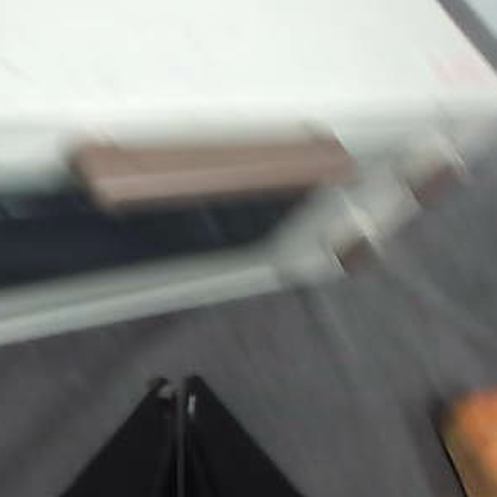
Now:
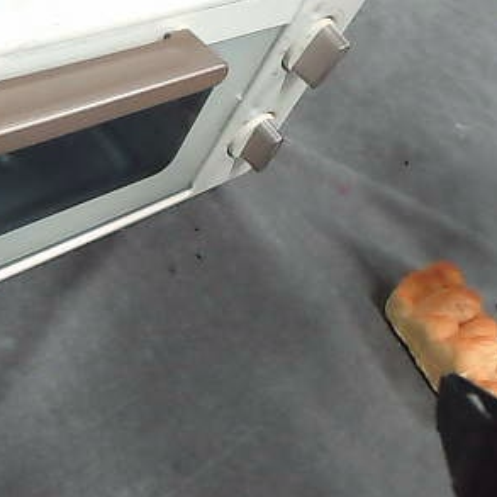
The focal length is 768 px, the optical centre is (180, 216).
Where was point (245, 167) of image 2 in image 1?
[331, 263]
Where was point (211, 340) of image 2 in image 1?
[269, 423]
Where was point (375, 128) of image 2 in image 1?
[458, 253]
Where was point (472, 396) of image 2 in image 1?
on the gripper
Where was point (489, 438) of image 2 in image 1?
on the gripper
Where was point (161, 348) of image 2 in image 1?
hidden
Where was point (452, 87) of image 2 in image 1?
out of view
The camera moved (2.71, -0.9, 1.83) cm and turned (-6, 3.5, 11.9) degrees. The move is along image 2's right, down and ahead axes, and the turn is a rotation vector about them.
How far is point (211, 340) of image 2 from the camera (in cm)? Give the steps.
Same point in image 1: (269, 423)
Lens distortion: small
Corrected for the turn = (269, 423) rotated by (6, -3.5, -11.9) degrees = (252, 321)
Parallax in x = 252 − 211 = 41 px
Pixels from centre = 252 − 180 = 72 px
Depth = (focal length × move right − pixels from centre × move ahead) ÷ parallax = (768 × 2.71 − 72 × 1.83) ÷ 41 = (2081.28 − 131.76) ÷ 41 = 1949.52 ÷ 41 = 47.5 cm
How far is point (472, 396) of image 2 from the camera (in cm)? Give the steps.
Same point in image 1: it moves with the camera, so can't triangulate
Depth by eye ≈ 10.8 cm
